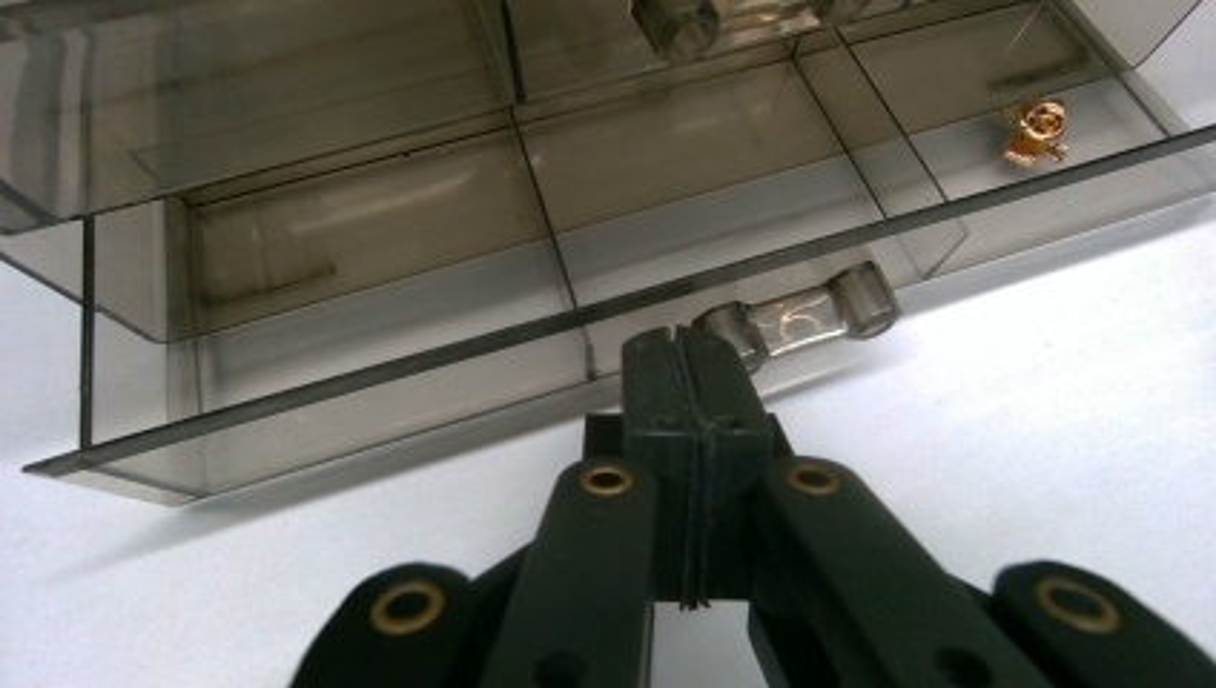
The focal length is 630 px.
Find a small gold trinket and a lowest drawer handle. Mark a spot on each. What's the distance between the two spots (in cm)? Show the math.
Small gold trinket: at (1036, 118), depth ≈ 14.3 cm
Lowest drawer handle: at (847, 308), depth ≈ 9.8 cm
Offset in the image plane ≈ 7.7 cm
Depth offset = 14.3 − 9.8 = 4.5 cm
Straight-line distance = √(offset in the image plane² + depth offset²) = √(7.7² + 4.5²) = 8.9 cm
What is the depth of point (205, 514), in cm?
11.4
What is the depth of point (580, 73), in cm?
9.9
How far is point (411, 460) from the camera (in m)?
0.118
